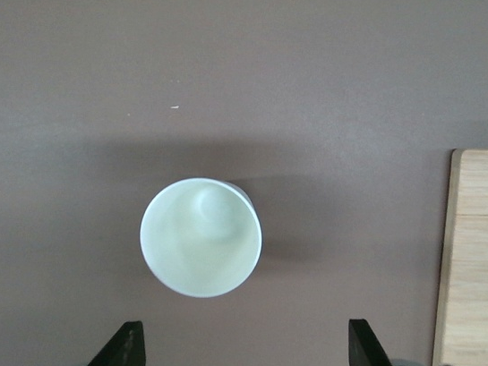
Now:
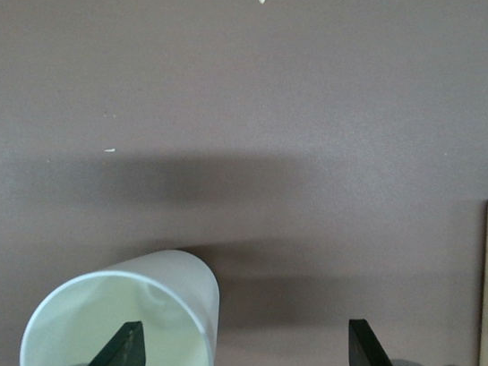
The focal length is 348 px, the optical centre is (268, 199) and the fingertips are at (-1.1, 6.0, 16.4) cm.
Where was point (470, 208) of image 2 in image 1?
[439, 155]
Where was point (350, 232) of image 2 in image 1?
[350, 171]
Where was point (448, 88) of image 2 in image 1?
[427, 64]
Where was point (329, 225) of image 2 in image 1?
[335, 166]
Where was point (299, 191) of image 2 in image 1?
[314, 140]
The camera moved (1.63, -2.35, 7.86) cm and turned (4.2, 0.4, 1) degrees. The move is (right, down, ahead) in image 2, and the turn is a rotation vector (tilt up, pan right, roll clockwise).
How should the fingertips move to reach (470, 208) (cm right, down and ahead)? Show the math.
Match in image 1: (439, 155)
Lens distortion: small
With the camera's turn undone = (439, 155) rotated by (-4.2, -0.4, -1) degrees = (434, 178)
Disparity in x = 434 - 470 = -36 px
Pixels from centre = 434 - 268 = 166 px
Depth = (focal length · move right - pixels from centre · move ahead) / disparity = (348 · 1.63 - 166 · 7.86) / (-36) = (567.24 - 1304.76) / (-36) = -737.52 / (-36) = 20.5 cm
Right of the camera = (x - centre x) · depth / focal length = (470 - 268) · 20.5 / 348 = 11.9 cm
Down from the camera = (y - centre y) · depth / focal length = (208 - 199) · 20.5 / 348 = 0.5 cm
From the fingertips = (right, down, depth) - fingertips = (11.9, 0.5, 20.5) - (-1.1, 6.0, 16.4) = (13.0, -5.5, 4.1) cm
Between the fingers? no
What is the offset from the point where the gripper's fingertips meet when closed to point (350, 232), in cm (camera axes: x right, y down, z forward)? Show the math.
Match in image 1: (350, 171)
Lens distortion: small
With the camera's turn undone = (350, 171) rotated by (-4.2, -0.4, -1) degrees = (347, 195)
Disparity in y = 195 - 232 = -37 px
Pixels from centre = 195 - 199 = -4 px
Depth = (focal length · move down - pixels from centre · move ahead) / disparity = (348 · (-2.35) - (-4) · 7.86) / (-37) = (-817.8 - (-31.44)) / (-37) = -786.36 / (-37) = 21.3 cm
Right of the camera = (x - centre x) · depth / focal length = (350 - 268) · 21.3 / 348 = 5.0 cm
Down from the camera = (y - centre y) · depth / focal length = (232 - 199) · 21.3 / 348 = 2.0 cm
From the fingertips = (right, down, depth) - fingertips = (5.0, 2.0, 21.3) - (-1.1, 6.0, 16.4) = (6.1, -4.0, 4.9) cm
Between the fingers? no
